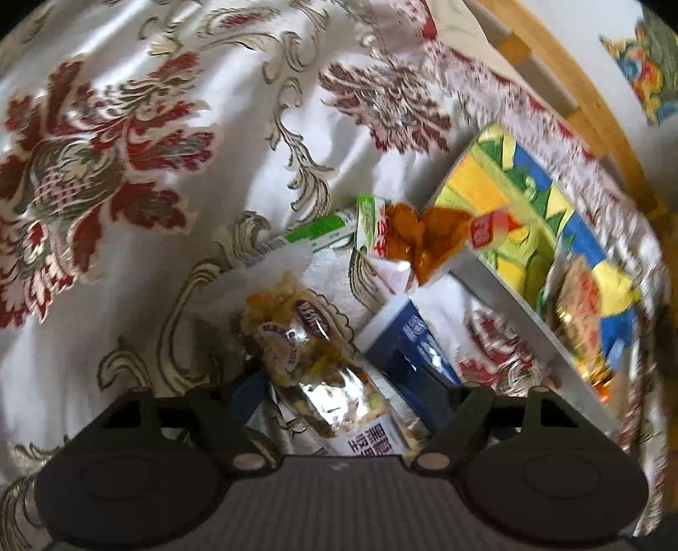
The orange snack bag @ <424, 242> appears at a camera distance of 20.7 centimeters.
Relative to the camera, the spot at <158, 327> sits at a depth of 11.7 centimeters.
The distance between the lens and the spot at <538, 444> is 5.8 centimeters.
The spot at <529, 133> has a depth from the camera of 38.6 centimeters.
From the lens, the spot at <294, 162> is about 21.1 centimeters away.
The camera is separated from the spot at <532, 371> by 24.4 centimeters.
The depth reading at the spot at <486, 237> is 15.1 centimeters.
